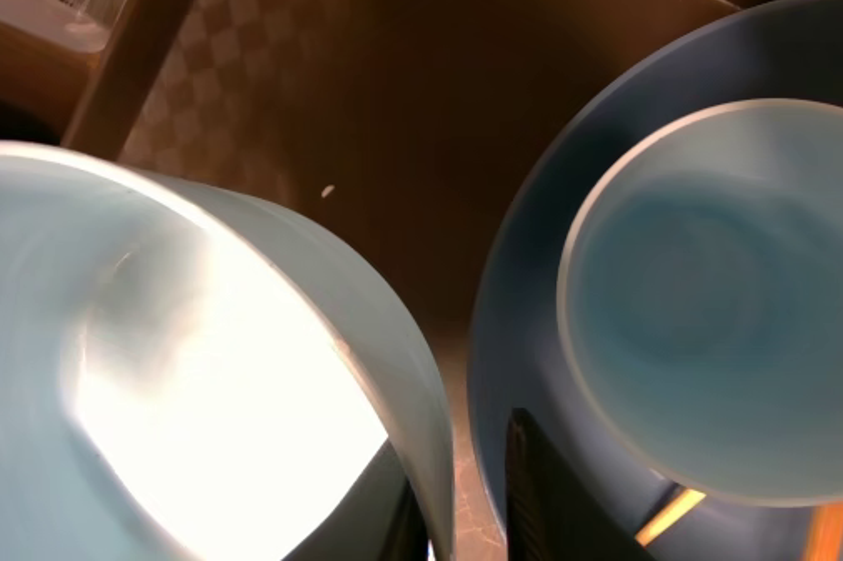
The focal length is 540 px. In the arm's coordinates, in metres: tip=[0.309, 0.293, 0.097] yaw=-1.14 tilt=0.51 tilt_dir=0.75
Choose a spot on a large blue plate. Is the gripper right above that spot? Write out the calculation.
Large blue plate: pixel (510, 295)
Going straight down, the gripper lands at: (490, 394)
Error right in the picture ≈ 0.005 m
Error up in the picture ≈ 0.027 m
Picture right, in the arm's axes = (cos(yaw), sin(yaw)) = (cos(-1.14), sin(-1.14)) = (0.418, -0.909)
Picture up, in the arm's axes = (-sin(yaw), cos(yaw)) = (0.909, 0.418)
Move = error right * picture right + error up * picture up = 0.005 * (0.418, -0.909) + 0.027 * (0.909, 0.418) = (0.027, 0.007) m
Goal = tip + move = (0.309, 0.293) + (0.027, 0.007) = (0.336, 0.300) m
Distance to move = sqrt(0.027^2 + 0.007^2) = 0.028 m
Lined up (within 0.02 m)? 0.028 >= 0.02, so no
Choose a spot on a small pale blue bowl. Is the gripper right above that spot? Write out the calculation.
Small pale blue bowl: pixel (760, 295)
Going straight down, the gripper lands at: (490, 394)
Error right in the picture ≈ 0.083 m
Error up in the picture ≈ 0.028 m
Picture right, in the arm's axes = (cos(yaw), sin(yaw)) = (cos(-1.14), sin(-1.14)) = (0.418, -0.909)
Picture up, in the arm's axes = (-sin(yaw), cos(yaw)) = (0.909, 0.418)
Move = error right * picture right + error up * picture up = 0.083 * (0.418, -0.909) + 0.028 * (0.909, 0.418) = (0.060, -0.064) m
Goal = tip + move = (0.309, 0.293) + (0.060, -0.064) = (0.369, 0.229) m
Distance to move = sqrt(0.060^2 + (-0.064)^2) = 0.088 m
Lined up (within 0.02 m)? 0.088 >= 0.02, so no
